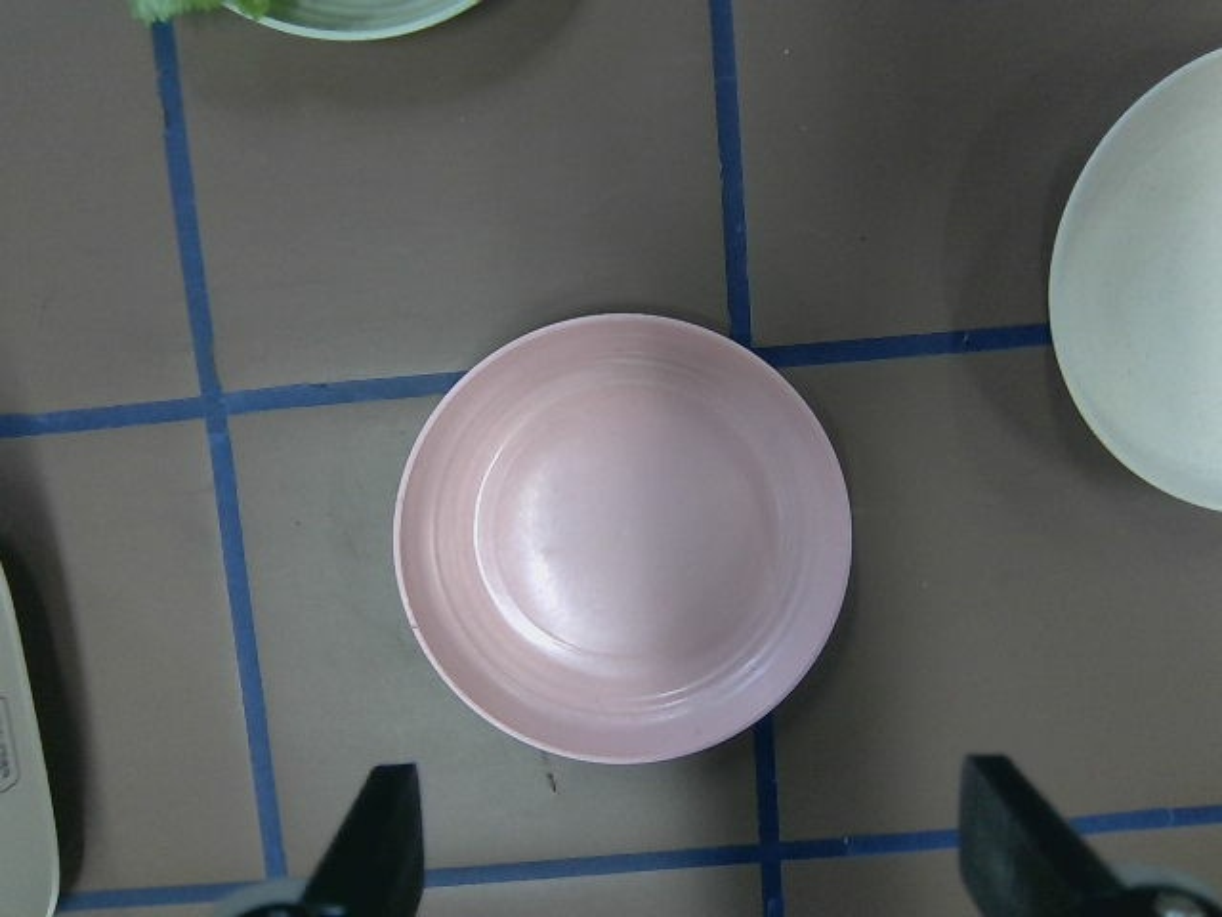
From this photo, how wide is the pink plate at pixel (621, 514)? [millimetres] 201 mm
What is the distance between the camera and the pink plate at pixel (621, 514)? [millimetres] 413 mm
